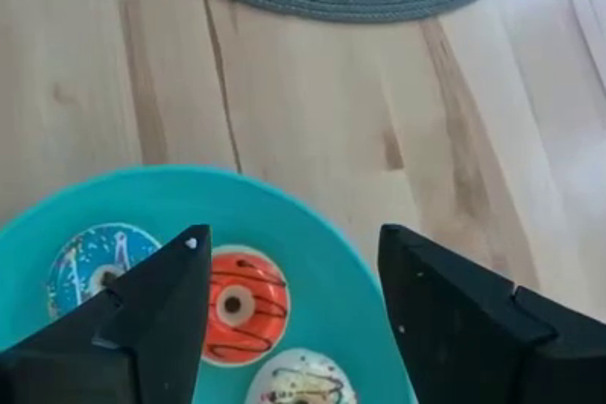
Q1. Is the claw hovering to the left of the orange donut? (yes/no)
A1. No

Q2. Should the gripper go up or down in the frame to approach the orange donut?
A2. Down

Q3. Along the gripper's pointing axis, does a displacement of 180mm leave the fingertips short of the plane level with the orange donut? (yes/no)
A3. No

